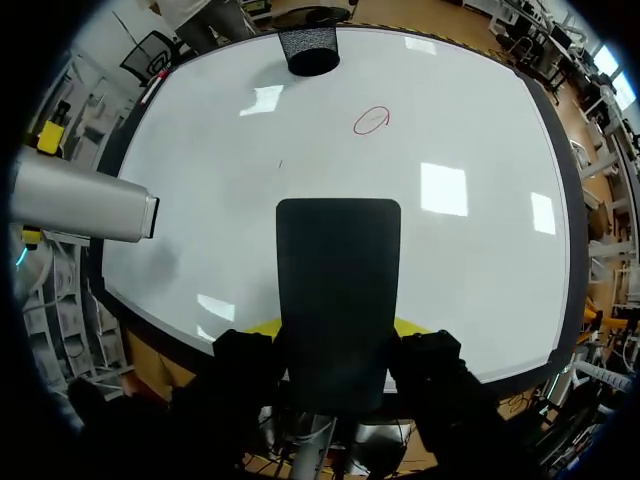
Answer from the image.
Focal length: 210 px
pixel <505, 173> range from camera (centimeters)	19.9
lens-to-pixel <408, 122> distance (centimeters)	21.9
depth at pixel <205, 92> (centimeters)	26.5
